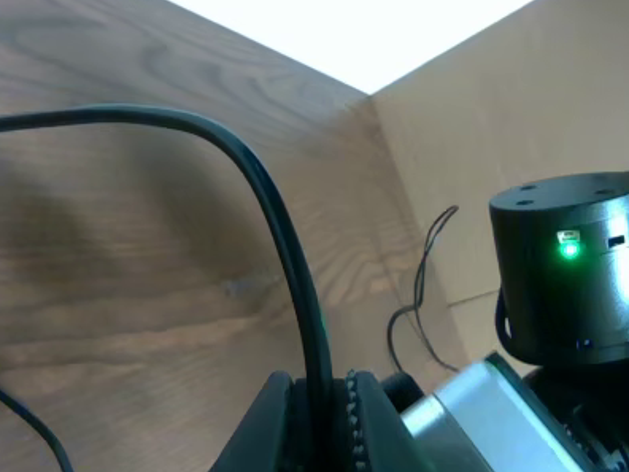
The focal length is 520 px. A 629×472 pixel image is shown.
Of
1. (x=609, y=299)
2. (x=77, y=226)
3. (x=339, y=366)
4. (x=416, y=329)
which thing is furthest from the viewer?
(x=416, y=329)

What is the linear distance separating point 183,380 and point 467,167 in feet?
2.129

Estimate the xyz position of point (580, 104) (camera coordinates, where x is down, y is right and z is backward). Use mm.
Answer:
(-204, 412, -782)

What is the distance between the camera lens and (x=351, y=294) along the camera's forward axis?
0.628 meters

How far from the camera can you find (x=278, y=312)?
1.631 feet

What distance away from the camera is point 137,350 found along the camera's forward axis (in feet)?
1.161

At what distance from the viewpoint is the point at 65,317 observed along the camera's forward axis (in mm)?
320

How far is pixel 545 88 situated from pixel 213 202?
0.604 meters

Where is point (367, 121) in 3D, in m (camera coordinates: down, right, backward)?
(-0.200, 0.093, -0.894)

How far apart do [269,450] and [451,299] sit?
866 millimetres

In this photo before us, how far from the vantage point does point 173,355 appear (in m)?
0.377

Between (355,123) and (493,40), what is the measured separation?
271 millimetres

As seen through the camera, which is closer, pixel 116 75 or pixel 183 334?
pixel 183 334

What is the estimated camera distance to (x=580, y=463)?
99mm

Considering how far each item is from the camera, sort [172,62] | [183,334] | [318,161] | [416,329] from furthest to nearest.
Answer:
[416,329] > [318,161] > [172,62] > [183,334]

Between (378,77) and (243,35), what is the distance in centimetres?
32.8

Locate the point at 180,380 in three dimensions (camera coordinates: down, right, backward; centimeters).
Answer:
(10.3, -9.6, -37.5)

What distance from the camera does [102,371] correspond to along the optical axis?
32.8 cm

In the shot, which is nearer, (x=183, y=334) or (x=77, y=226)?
(x=77, y=226)

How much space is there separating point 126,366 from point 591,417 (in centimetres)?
27.3

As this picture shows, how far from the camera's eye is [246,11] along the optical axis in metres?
0.595

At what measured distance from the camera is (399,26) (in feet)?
2.461

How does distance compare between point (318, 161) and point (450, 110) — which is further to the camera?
point (450, 110)
